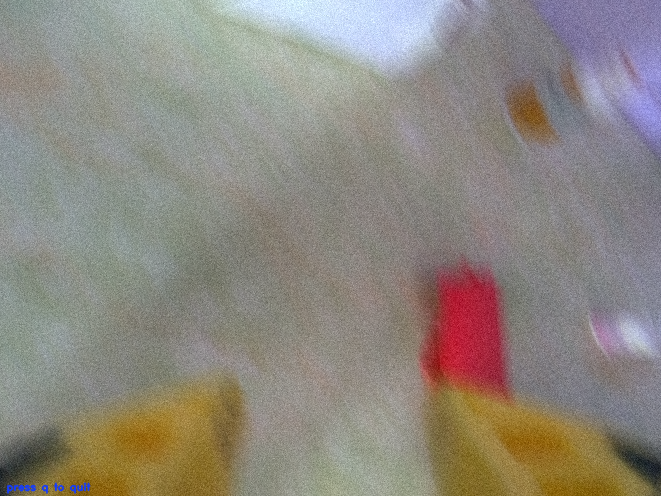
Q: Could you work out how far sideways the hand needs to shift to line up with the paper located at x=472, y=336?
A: 0.095 metres to the right
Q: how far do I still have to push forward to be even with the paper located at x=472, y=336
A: 0.149 metres
